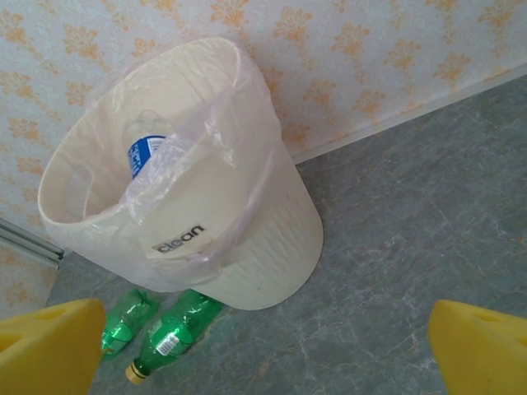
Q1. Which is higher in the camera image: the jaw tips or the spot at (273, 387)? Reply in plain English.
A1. In the camera image, the jaw tips appear higher than the spot at (273, 387).

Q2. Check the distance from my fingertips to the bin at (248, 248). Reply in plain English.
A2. The distance separating the bin at (248, 248) from the fingertips is 25.7 cm.

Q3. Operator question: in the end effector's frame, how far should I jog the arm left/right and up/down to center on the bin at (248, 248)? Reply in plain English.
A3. The alignment correction needed for the bin at (248, 248) in gripper coordinates is 2.1 cm to the left and 13.2 cm down.

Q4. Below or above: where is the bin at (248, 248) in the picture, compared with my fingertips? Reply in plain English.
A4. In the picture, the bin at (248, 248) is above the fingertips.

